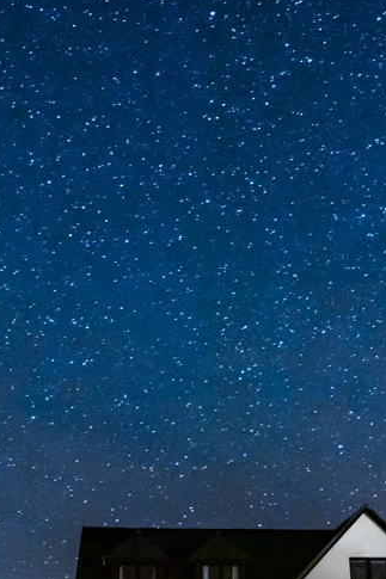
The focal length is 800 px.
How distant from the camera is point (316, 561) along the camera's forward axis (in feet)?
98.4

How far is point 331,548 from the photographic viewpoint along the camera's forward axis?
30289mm

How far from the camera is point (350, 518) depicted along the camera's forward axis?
30.8 m

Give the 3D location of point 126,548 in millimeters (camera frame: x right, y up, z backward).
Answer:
(-2762, -10792, -32378)

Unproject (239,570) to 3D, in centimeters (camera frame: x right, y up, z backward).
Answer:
(197, -1199, -3299)

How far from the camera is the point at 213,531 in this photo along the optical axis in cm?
3616

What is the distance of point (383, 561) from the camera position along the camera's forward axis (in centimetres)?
3036

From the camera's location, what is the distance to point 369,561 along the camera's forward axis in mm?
30325

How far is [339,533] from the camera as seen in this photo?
30572mm

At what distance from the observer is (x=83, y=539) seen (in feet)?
114

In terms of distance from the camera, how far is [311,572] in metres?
30.0

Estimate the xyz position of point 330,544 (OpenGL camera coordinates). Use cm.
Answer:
(534, -1003, -3019)
